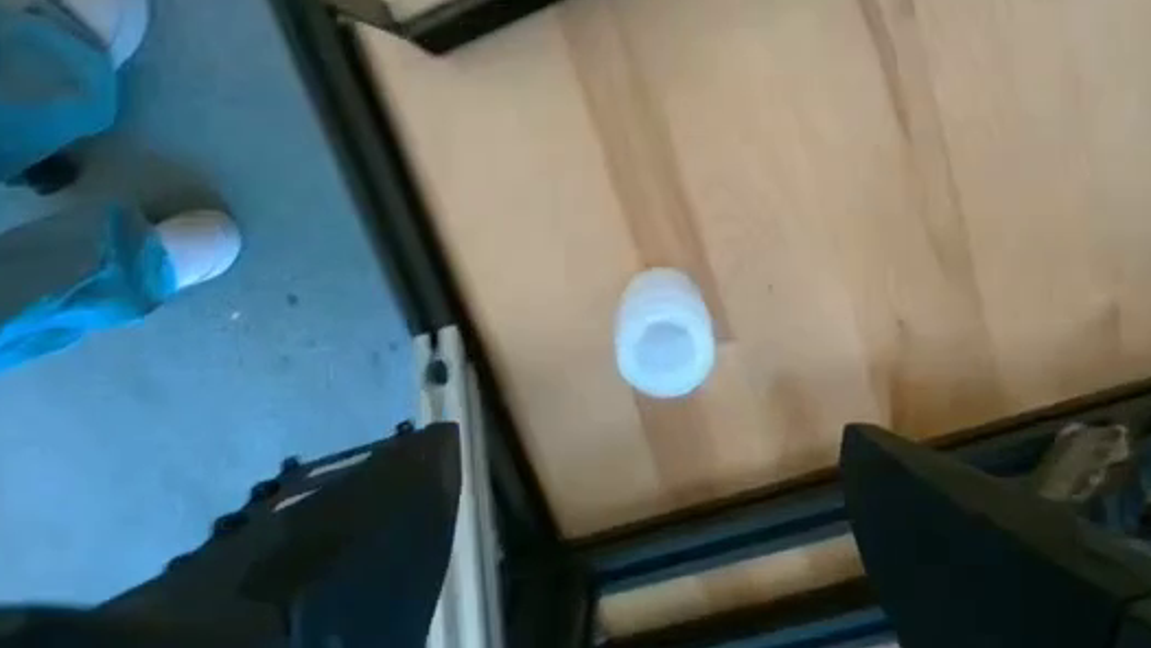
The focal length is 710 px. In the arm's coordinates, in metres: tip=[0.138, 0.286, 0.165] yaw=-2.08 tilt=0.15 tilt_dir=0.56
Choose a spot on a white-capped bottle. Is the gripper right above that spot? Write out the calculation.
White-capped bottle: at (664, 338)
Where the gripper would land: (681, 249)
Gap right in the picture ~ -0.003 m
Gap up in the picture ~ -0.017 m
Picture right, in the arm's axes = (cos(yaw), sin(yaw)) = (cos(-2.08), sin(-2.08)) = (-0.487, -0.873)
Picture up, in the arm's axes = (-sin(yaw), cos(yaw)) = (0.873, -0.487)
Move = gap right * picture right + gap up * picture up = -0.003 * (-0.487, -0.873) + (-0.017) * (0.873, -0.487) = (-0.013, 0.011) m
Target = tip + move = (0.138, 0.286) + (-0.013, 0.011) = (0.125, 0.297) m
Distance to move = sqrt((-0.013)**2 + 0.011**2) = 0.017 m
Lined up (within 0.02 m)? 0.017 < 0.02, so yes
